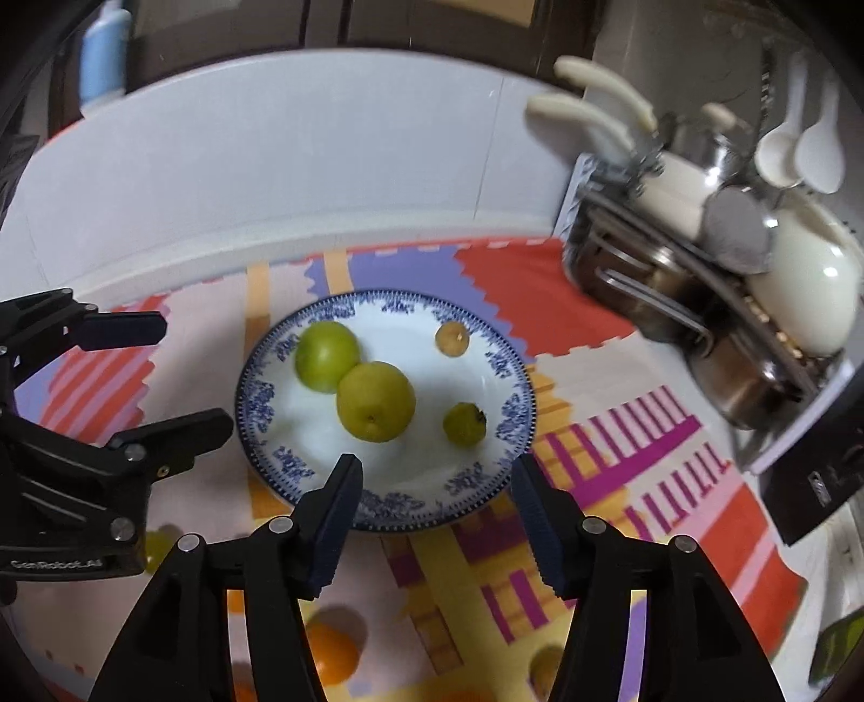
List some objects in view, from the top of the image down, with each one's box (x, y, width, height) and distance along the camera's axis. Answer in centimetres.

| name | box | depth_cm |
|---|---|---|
| stainless steel pot | [565, 207, 150, 140] | 30.5 |
| blue and white plate | [235, 290, 301, 242] | 20.1 |
| small brown fruit | [435, 320, 35, 37] | 26.5 |
| yellow-green round fruit | [295, 321, 66, 73] | 21.1 |
| yellow-green round fruit | [336, 361, 80, 82] | 18.7 |
| yellow-green round fruit | [443, 402, 44, 46] | 20.7 |

